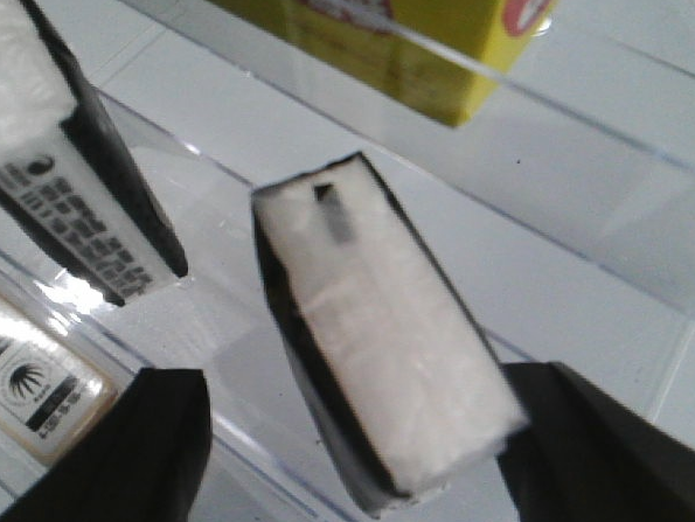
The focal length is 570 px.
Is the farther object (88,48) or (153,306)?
(88,48)

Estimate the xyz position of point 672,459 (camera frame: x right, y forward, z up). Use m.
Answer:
(0.044, 0.080, -0.027)

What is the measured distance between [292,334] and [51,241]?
70 millimetres

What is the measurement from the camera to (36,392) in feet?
0.472

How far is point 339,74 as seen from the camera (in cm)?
12.2

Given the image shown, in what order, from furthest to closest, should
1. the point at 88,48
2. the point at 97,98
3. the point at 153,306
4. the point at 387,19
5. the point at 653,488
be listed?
1. the point at 88,48
2. the point at 153,306
3. the point at 97,98
4. the point at 387,19
5. the point at 653,488

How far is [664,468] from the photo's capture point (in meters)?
0.077

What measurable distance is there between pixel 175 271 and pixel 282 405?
3.40 inches

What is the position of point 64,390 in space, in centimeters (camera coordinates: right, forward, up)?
(-7.1, 14.4, -3.2)

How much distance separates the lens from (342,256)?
3.66 inches

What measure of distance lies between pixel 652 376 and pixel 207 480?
18.3 centimetres

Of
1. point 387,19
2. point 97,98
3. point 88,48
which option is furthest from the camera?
point 88,48

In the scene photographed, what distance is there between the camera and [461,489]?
219 mm

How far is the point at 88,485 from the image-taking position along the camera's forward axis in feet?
0.259

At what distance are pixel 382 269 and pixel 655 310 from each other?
20.9cm

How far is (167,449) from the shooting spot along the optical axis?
0.087 m

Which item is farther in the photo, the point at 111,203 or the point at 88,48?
the point at 88,48

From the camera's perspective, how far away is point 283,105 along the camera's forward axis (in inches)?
11.90

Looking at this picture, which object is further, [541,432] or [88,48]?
[88,48]

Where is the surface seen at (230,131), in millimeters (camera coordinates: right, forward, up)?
(-60, 292, 66)

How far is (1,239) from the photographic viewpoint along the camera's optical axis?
0.256 metres

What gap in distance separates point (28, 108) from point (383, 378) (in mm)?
82

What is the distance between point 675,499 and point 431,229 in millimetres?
202
